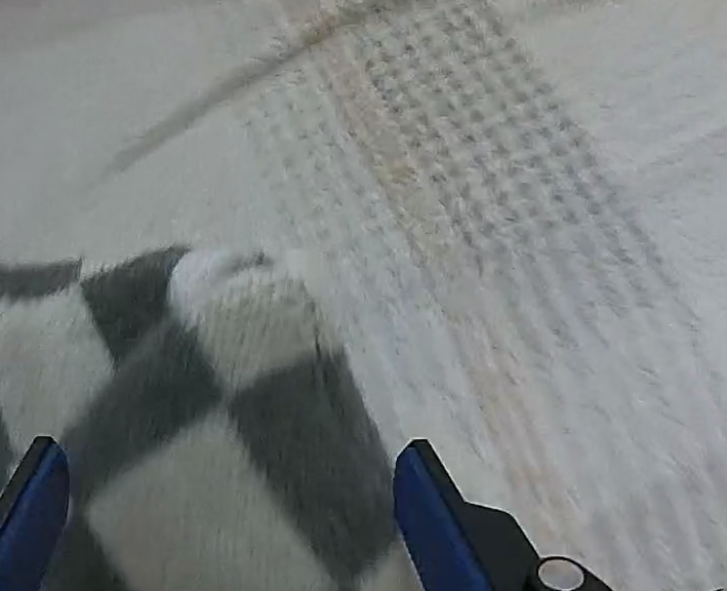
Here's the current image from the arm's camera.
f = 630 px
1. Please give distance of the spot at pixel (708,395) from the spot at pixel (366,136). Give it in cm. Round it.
12 cm
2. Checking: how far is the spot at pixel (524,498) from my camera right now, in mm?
149 mm
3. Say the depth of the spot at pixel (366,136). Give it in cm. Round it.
19 cm
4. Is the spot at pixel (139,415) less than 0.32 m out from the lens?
yes
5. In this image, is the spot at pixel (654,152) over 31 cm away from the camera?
no
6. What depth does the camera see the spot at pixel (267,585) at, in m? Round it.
0.15 m
